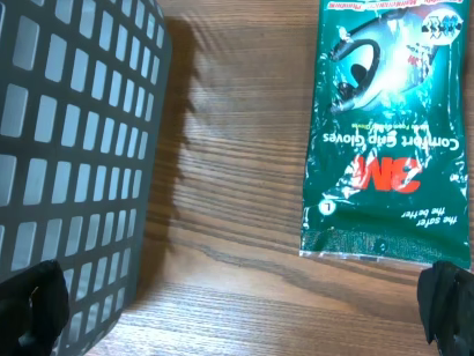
If this photo were rotated 180 degrees, which side would the grey basket at x=15, y=113 be on, left or right? Answer: right
Measuring x from the photo's centre, increasing to the left, is the flat green glove packet at x=393, y=102's horizontal error positive or negative? Answer: negative
